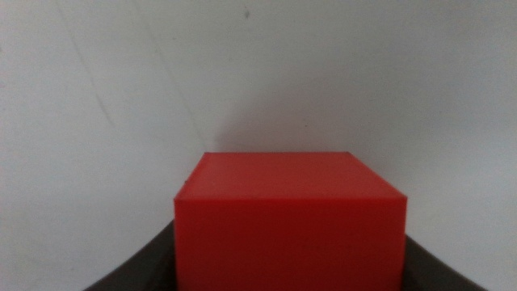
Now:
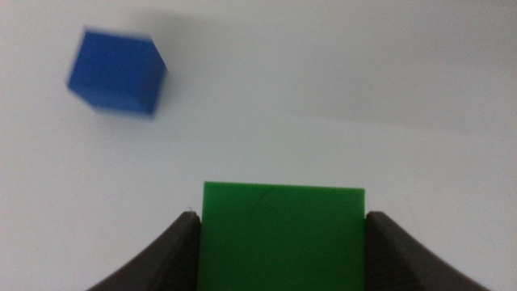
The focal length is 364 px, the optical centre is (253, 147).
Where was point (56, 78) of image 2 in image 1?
out of view
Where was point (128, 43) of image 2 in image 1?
out of view
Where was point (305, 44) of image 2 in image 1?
out of view
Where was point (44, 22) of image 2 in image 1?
out of view
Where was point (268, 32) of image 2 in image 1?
out of view
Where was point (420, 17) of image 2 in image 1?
out of view
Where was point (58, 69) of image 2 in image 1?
out of view
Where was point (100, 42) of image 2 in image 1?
out of view
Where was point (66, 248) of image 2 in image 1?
out of view
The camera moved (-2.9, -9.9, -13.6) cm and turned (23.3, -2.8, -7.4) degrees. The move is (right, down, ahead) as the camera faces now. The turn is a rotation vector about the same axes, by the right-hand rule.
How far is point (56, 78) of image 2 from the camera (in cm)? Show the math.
In image 1: out of view, so can't triangulate
Depth ~ 30.8 cm
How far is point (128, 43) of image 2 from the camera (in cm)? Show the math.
In image 1: out of view, so can't triangulate
Depth ~ 26.6 cm
